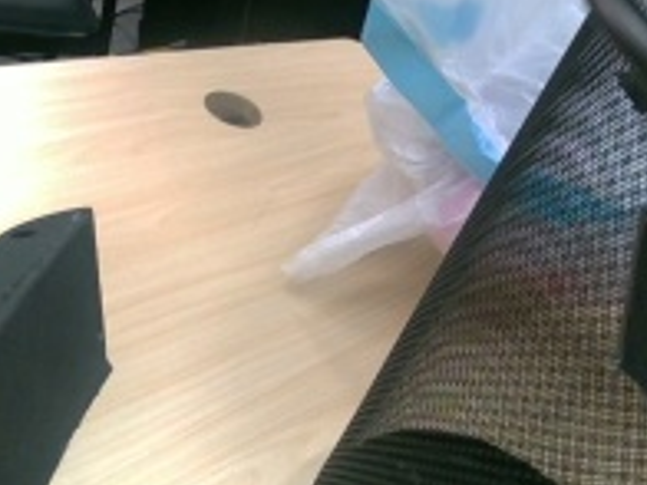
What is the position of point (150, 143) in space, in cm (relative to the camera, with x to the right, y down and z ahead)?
(-12.3, -7.0, 50.0)

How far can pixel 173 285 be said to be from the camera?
41.5 cm

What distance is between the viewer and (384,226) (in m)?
0.43

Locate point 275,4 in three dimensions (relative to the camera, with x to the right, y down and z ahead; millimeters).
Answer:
(-113, -555, 1642)

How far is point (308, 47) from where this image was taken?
2.357 ft

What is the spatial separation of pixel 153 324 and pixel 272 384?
2.84 inches

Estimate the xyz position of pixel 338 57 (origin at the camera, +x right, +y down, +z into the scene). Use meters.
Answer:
(0.014, -0.190, 0.729)

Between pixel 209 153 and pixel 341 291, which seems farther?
pixel 209 153

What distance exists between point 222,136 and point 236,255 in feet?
0.42

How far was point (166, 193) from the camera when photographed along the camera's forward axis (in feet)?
1.54

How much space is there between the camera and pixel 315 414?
0.39 meters

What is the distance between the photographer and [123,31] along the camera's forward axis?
179.1cm

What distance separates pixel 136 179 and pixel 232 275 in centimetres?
9.6

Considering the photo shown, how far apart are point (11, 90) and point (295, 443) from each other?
12.16 inches

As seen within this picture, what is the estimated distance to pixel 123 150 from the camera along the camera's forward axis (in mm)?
485

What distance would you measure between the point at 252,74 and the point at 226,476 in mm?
392

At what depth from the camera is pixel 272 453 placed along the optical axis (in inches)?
14.27

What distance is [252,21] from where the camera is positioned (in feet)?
5.52

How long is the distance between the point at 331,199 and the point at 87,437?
0.27 meters

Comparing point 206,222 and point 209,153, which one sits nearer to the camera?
point 206,222
